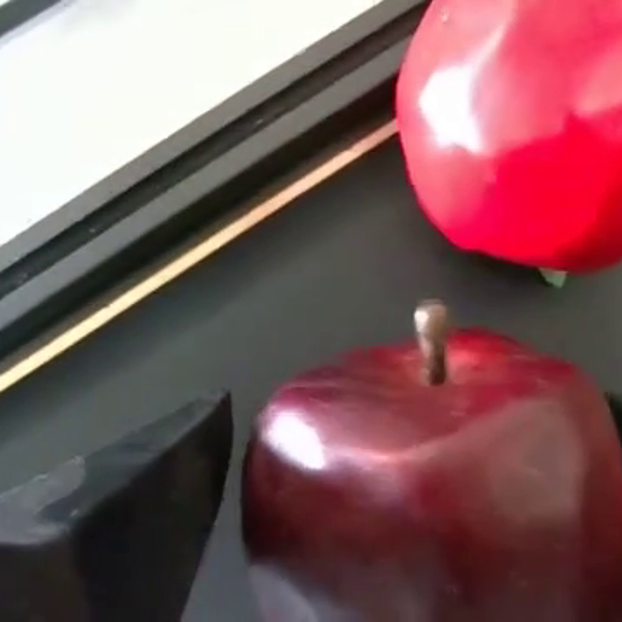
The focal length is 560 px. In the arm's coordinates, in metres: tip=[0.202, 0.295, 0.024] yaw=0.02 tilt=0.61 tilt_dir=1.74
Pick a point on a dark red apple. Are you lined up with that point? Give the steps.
Dark red apple: pixel (439, 467)
Going straight down, the gripper lands at: (417, 413)
Offset right in the picture ≈ 0.004 m
Offset up in the picture ≈ -0.010 m
Picture right, in the arm's axes = (cos(yaw), sin(yaw)) = (cos(0.02), sin(0.02)) = (1.000, 0.020)
Picture up, in the arm's axes = (-sin(yaw), cos(yaw)) = (-0.020, 1.000)
Move = offset right × picture right + offset up × picture up = 0.004 × (1.000, 0.020) + (-0.010) × (-0.020, 1.000) = (0.004, -0.010) m
Goal = tip + move = (0.202, 0.295) + (0.004, -0.010) = (0.206, 0.285) m
Length of the move = √(0.004² + (-0.010)²) = 0.011 m
Lined up (within 0.02 m)? 0.011 < 0.02, so yes
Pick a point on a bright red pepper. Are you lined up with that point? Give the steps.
Bright red pepper: pixel (581, 120)
Going straight down, the gripper lands at: (417, 413)
Offset right in the picture ≈ 0.028 m
Offset up in the picture ≈ 0.043 m
Picture right, in the arm's axes = (cos(yaw), sin(yaw)) = (cos(0.02), sin(0.02)) = (1.000, 0.020)
Picture up, in the arm's axes = (-sin(yaw), cos(yaw)) = (-0.020, 1.000)
Move = offset right × picture right + offset up × picture up = 0.028 × (1.000, 0.020) + 0.043 × (-0.020, 1.000) = (0.027, 0.044) m
Goal = tip + move = (0.202, 0.295) + (0.027, 0.044) = (0.229, 0.339) m
Length of the move = √(0.027² + 0.044²) = 0.052 m
Lined up (within 0.02 m)? 0.052 ≥ 0.02, so no
